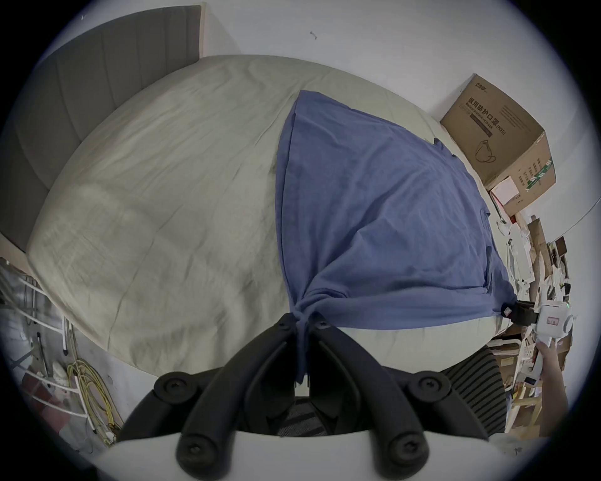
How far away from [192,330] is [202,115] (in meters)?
0.335

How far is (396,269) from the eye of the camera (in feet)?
0.623

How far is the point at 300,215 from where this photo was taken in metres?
0.189

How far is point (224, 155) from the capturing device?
204 millimetres

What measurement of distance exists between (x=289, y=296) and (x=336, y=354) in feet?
0.294

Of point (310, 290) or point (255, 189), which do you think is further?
point (255, 189)

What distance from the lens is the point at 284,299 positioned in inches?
6.06

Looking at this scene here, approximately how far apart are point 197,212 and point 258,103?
26.8cm

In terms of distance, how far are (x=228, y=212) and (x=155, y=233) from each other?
0.085 meters

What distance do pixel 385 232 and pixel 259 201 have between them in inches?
6.01

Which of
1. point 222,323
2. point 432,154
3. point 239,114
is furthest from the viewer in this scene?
point 432,154

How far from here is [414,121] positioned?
0.483 metres

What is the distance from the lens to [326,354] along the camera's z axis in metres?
0.070

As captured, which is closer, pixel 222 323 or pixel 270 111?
pixel 222 323

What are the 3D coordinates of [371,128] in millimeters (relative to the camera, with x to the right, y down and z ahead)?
(158, -251, 324)

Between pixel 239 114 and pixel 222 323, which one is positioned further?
pixel 239 114

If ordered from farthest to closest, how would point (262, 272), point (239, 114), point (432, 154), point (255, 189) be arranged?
point (432, 154)
point (239, 114)
point (255, 189)
point (262, 272)

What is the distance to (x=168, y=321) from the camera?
0.118m

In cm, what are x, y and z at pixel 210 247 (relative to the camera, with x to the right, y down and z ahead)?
(-8.5, 0.6, 15.5)

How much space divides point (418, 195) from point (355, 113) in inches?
10.01

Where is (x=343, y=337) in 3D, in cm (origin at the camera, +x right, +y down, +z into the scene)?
(2.1, 4.7, 7.6)

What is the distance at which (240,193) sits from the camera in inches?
7.33

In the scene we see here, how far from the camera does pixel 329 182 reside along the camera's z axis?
21.7 cm
